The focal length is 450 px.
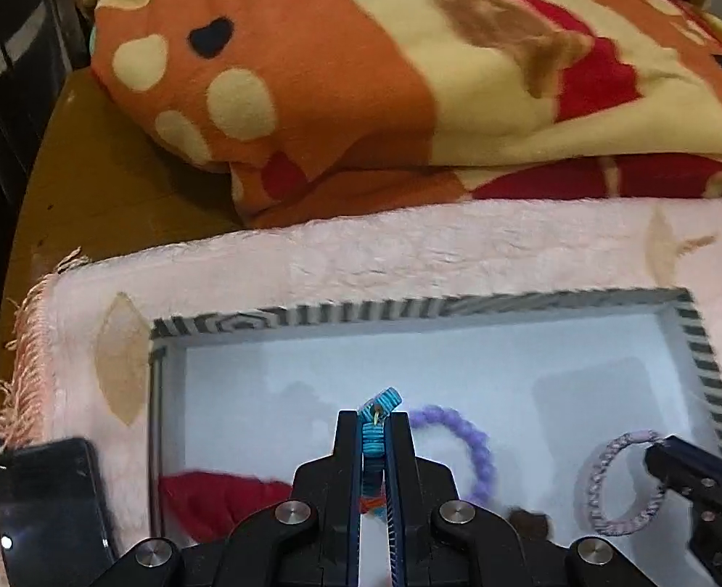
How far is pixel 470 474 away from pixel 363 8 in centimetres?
25.6

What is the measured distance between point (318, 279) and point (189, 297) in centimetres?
7.1

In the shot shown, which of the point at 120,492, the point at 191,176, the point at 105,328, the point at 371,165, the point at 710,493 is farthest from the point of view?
the point at 191,176

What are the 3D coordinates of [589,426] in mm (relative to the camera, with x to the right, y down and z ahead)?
(133, 76, 228)

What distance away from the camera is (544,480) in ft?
0.693

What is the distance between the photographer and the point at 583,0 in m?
0.293

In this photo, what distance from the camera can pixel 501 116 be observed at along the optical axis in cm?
22.8

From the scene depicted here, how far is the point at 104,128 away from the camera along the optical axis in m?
0.317

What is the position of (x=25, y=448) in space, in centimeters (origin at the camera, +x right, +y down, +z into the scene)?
(-18.2, 8.0, 18.1)

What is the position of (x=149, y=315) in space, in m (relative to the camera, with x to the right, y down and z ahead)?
(-0.114, 0.010, 0.221)

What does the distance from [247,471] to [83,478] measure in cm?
8.8

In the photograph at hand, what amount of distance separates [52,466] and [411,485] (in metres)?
0.203

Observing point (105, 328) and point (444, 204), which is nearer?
point (105, 328)

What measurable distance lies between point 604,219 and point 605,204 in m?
0.012

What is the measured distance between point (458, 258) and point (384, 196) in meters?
0.058

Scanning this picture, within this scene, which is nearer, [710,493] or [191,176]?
[710,493]

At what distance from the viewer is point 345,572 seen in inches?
2.39

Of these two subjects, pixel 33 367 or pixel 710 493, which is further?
pixel 33 367

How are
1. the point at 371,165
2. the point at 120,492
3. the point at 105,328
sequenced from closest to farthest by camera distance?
the point at 120,492, the point at 105,328, the point at 371,165

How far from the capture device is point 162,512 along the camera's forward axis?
0.163 metres

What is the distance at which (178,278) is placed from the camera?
0.228 metres

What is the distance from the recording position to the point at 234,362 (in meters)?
0.225

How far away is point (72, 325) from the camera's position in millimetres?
208
